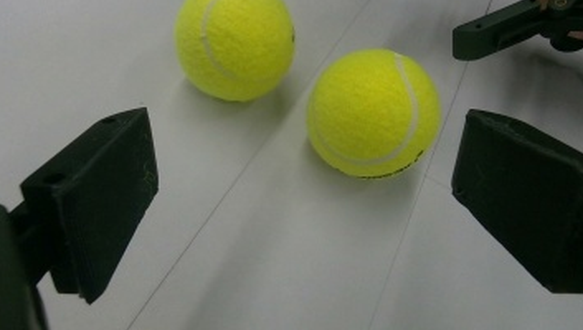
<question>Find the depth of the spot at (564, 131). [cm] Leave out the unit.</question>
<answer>26.3</answer>
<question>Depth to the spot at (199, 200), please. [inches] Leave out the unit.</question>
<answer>7.2</answer>
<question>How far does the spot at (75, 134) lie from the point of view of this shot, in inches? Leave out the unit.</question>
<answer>7.4</answer>
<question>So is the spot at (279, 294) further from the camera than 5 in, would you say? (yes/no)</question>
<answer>Yes</answer>
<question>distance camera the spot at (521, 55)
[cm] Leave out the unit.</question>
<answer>30.3</answer>
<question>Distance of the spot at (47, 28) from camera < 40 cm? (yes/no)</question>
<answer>Yes</answer>
